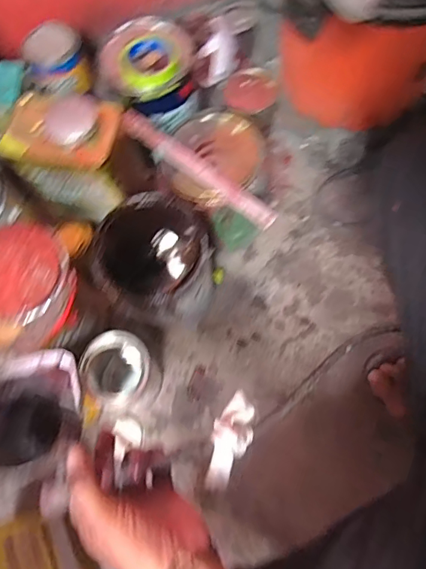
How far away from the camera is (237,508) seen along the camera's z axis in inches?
27.43

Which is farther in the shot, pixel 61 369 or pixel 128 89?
pixel 128 89

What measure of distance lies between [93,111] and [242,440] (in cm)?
49.3

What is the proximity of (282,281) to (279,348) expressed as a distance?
4.98 inches

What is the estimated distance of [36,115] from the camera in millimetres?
672

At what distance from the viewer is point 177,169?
0.685 meters

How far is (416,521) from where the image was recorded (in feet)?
1.361

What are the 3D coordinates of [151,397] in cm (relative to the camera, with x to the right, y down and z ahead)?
(-10.6, 19.3, 78.0)

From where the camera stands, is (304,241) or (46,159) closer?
(46,159)

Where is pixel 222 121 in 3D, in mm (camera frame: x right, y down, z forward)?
(15, -252, 708)

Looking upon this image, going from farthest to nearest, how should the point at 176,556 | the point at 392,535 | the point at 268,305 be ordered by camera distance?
1. the point at 268,305
2. the point at 392,535
3. the point at 176,556

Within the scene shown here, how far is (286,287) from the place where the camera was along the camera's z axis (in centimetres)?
82.8

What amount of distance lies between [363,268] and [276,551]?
1.602 ft

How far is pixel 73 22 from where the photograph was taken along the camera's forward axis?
2.971ft

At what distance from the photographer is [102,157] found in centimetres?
64.7

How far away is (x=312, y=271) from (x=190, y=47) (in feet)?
1.462

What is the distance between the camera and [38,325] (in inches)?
24.19

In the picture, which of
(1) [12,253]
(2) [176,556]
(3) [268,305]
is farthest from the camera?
(3) [268,305]

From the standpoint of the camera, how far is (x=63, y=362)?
64.5cm

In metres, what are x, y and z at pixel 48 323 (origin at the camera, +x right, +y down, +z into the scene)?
(-0.223, 0.052, 0.619)

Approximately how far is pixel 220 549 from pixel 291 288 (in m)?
0.436

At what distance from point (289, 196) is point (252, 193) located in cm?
21.9
